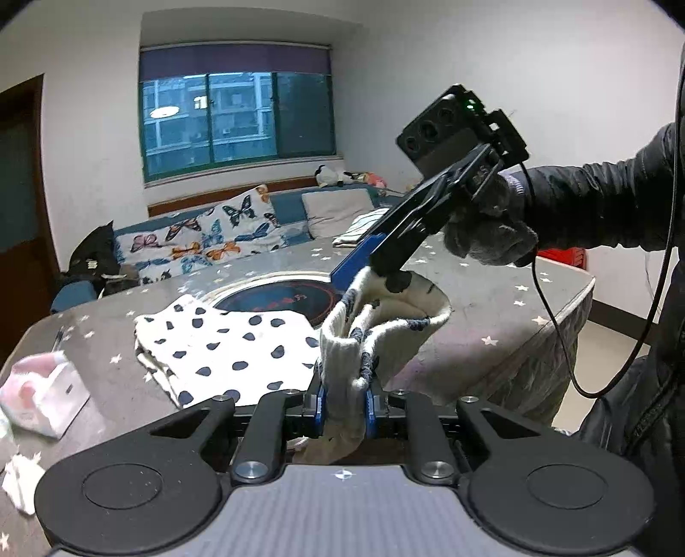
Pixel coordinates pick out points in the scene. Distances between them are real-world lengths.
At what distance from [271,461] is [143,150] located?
3.213m

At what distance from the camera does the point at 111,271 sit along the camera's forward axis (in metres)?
1.402

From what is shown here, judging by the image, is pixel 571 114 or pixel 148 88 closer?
pixel 571 114

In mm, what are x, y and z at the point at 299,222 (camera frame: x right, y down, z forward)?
(-353, -613, 2410)

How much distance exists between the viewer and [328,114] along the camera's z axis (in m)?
3.180

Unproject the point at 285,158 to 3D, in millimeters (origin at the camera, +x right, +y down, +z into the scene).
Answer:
(-631, -1497, 3077)

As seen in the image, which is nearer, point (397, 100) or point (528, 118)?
point (528, 118)

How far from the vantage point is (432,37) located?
185.8 cm

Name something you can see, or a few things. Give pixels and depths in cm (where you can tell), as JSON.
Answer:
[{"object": "starry grey table", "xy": [492, 308], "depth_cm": 46.8}, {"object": "folded spotted cloth", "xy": [223, 347]}]

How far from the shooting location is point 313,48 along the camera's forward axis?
2.722m

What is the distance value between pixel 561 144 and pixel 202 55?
10.286 feet

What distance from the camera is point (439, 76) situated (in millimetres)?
2007

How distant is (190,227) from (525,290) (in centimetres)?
199.9

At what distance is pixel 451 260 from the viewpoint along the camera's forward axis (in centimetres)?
69.8

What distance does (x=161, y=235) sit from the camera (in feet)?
5.925

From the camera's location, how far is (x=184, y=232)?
1.884 m

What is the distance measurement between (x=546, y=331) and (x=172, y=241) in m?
2.070

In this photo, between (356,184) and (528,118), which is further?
(356,184)
